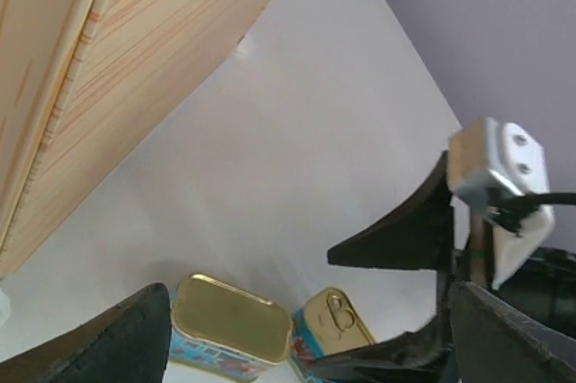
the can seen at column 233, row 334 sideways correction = 2.2 inches to the left
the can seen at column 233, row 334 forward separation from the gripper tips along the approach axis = 4.4 inches
